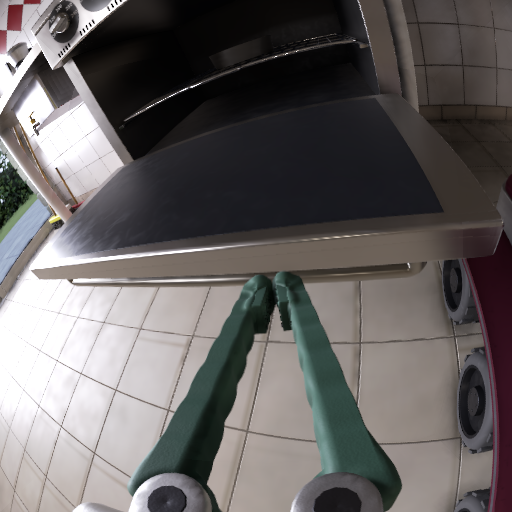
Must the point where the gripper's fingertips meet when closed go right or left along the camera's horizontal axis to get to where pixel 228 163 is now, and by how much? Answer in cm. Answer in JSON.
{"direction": "left", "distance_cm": 4.9}

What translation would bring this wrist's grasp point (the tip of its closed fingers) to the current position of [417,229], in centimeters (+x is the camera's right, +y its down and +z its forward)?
(10.1, -4.2, -1.1)

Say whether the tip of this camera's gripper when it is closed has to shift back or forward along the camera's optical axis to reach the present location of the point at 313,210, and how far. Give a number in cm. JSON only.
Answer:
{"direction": "forward", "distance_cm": 3.8}

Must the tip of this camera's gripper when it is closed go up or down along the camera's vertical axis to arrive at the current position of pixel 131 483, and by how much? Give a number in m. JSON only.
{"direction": "down", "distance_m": 0.032}

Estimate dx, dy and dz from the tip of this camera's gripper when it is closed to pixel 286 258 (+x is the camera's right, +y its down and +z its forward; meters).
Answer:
(0.013, -0.022, 0.040)

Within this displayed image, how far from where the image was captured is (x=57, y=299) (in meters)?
1.030

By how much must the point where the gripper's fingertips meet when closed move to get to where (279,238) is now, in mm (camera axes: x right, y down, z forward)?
(6, -37, 30)

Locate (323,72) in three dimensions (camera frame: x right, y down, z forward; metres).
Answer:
(0.241, -0.656, 0.763)

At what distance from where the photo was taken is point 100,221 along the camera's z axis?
1.261 feet

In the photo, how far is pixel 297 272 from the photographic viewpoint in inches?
10.89

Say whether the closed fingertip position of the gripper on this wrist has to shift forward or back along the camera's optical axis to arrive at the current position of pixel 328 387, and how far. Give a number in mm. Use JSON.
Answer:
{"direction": "back", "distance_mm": 101}

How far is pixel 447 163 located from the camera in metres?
0.194

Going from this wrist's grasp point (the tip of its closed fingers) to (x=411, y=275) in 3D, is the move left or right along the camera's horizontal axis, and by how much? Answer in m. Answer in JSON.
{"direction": "right", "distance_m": 0.144}

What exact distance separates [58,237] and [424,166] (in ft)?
2.034

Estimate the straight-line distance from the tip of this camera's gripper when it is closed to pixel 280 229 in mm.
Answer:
58

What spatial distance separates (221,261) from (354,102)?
0.371m

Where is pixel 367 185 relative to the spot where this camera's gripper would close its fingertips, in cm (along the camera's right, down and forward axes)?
(8.4, -8.5, 3.7)

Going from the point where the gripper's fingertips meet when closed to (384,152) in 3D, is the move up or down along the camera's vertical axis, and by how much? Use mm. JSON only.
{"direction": "up", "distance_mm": 132}

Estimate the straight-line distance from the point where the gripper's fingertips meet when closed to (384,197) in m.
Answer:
0.117

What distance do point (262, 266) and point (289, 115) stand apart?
33.1cm
